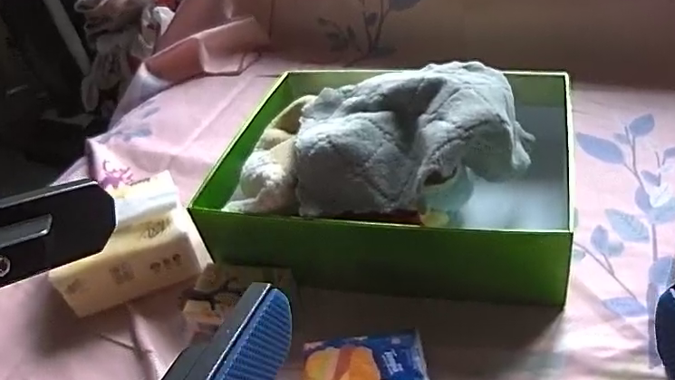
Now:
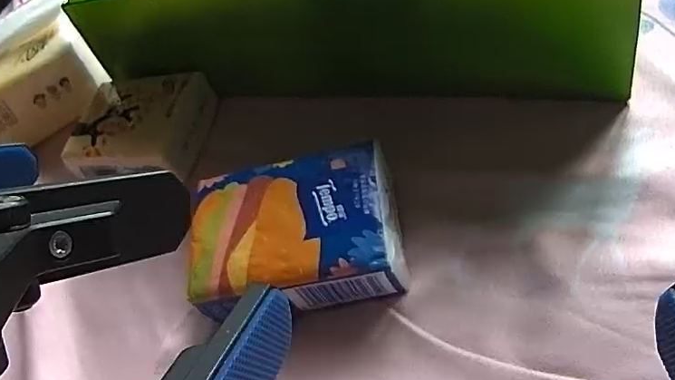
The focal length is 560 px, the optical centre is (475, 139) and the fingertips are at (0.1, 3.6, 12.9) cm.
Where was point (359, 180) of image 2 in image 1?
[409, 350]
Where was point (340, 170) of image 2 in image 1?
[397, 345]
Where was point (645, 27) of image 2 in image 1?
[578, 259]
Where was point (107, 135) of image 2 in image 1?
[224, 304]
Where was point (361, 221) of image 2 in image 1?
[412, 373]
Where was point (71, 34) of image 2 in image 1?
[187, 226]
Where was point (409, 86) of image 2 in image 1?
[430, 293]
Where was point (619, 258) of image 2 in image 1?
out of view
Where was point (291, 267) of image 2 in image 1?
out of view
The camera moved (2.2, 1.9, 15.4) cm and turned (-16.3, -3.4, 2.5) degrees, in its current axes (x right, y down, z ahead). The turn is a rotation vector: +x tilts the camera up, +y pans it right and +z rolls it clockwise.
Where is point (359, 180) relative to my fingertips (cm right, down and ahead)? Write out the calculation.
In image 1: (409, 350)
Lens distortion: small
With the camera's turn undone = (409, 350) rotated by (16.3, 3.4, -2.5) degrees = (451, 183)
Parallax in x = 451 - 359 = 92 px
Pixels from centre = 451 - 475 = -24 px
Depth = (focal length * move right - pixels from centre * move ahead) / parallax = (560 * 2.2 - (-24) * 15.4) / 92 = (1232 - (-369.6)) / 92 = 1601.6 / 92 = 17.4 cm
Right of the camera = (x - centre x) * depth / focal length = (359 - 475) * 17.4 / 560 = -3.6 cm
Down from the camera = (y - centre y) * depth / focal length = (180 - 139) * 17.4 / 560 = 1.3 cm
Offset = (right, down, depth) - fingertips = (-3.6, 1.3, 17.4) - (0.1, 3.6, 12.9) = (-3.7, -2.3, 4.5) cm
If I closed now, would that point be between the fingertips? no
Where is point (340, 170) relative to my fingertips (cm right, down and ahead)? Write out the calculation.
In image 1: (397, 345)
Lens distortion: small
With the camera's turn undone = (397, 345) rotated by (16.3, 3.4, -2.5) degrees = (440, 179)
Parallax in x = 440 - 340 = 100 px
Pixels from centre = 440 - 475 = -35 px
Depth = (focal length * move right - pixels from centre * move ahead) / parallax = (560 * 2.2 - (-35) * 15.4) / 100 = (1232 - (-539)) / 100 = 1771 / 100 = 17.7 cm
Right of the camera = (x - centre x) * depth / focal length = (340 - 475) * 17.7 / 560 = -4.3 cm
Down from the camera = (y - centre y) * depth / focal length = (170 - 139) * 17.7 / 560 = 1.0 cm
Offset = (right, down, depth) - fingertips = (-4.3, 1.0, 17.7) - (0.1, 3.6, 12.9) = (-4.4, -2.6, 4.8) cm
If I closed now, would that point be between the fingertips? no
